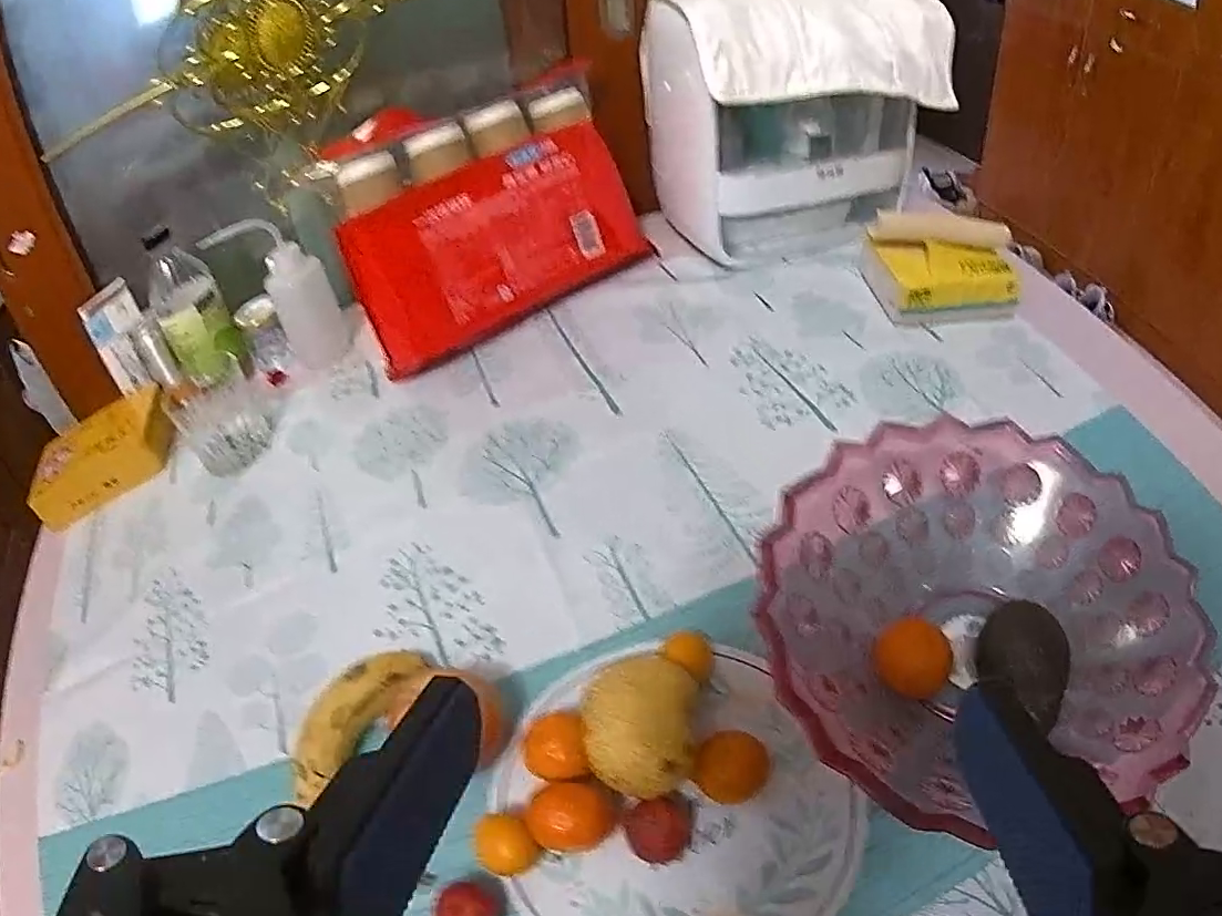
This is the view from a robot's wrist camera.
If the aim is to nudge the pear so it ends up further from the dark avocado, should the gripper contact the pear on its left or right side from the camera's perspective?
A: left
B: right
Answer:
B
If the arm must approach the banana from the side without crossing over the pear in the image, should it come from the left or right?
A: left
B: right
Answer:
A
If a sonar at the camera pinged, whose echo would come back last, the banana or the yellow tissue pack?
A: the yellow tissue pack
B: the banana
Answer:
A
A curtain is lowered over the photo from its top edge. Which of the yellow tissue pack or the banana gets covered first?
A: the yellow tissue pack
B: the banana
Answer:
A
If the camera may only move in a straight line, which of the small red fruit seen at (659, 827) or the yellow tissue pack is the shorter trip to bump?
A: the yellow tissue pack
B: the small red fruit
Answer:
B
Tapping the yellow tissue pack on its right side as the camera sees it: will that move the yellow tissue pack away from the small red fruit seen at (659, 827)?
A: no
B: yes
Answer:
A
